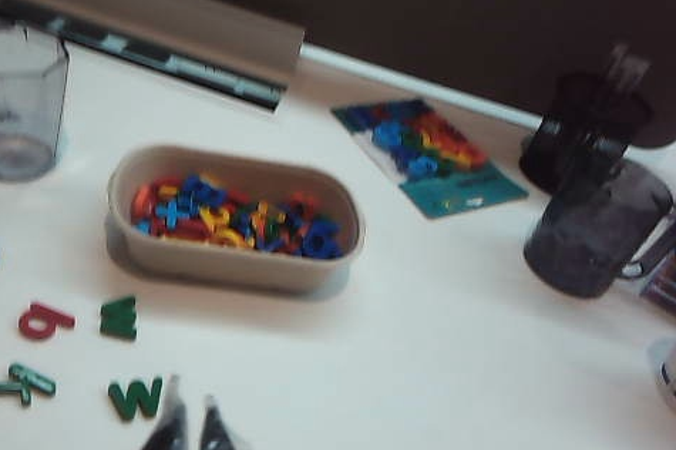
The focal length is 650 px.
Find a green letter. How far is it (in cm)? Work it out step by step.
Location: (133, 398)
Edge pixels: (112, 402), (159, 397)
Span in the image = sqrt((159 - 112)^2 + (402 - 397)^2) = 47 px
True span ≈ 2.7 cm
Distance = focal length * true span / span in the image = 650 * 2.7 / 47 = 37.3 cm
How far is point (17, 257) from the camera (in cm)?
46.2
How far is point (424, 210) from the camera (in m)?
0.593
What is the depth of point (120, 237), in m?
0.496
